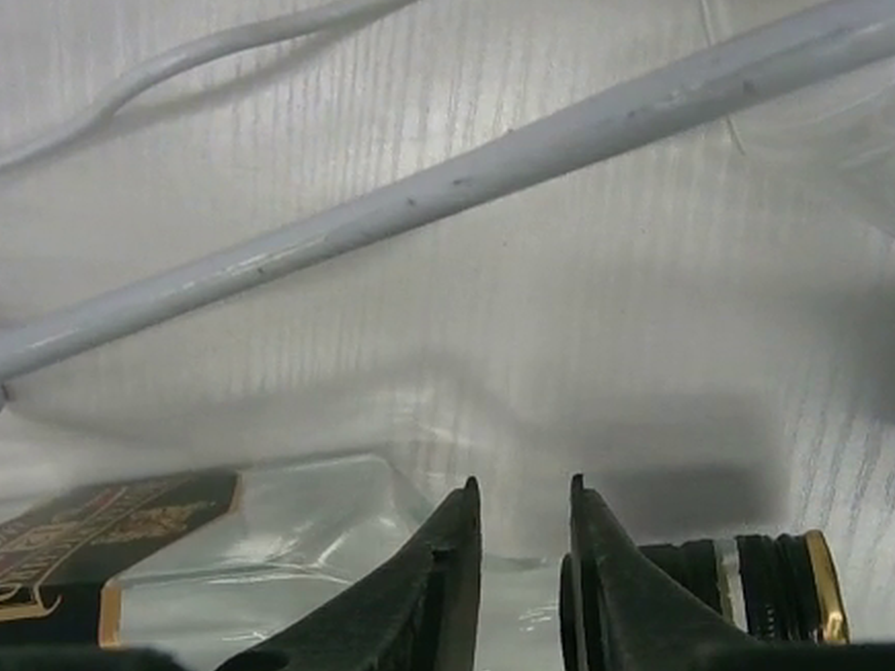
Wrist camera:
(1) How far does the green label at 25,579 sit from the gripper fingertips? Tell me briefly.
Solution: Close to 9.1 cm.
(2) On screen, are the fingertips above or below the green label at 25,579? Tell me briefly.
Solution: The fingertips appear above the green label at 25,579 in the picture.
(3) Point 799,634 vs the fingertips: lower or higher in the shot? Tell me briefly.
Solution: In the shot, point 799,634 appears lower than the fingertips.
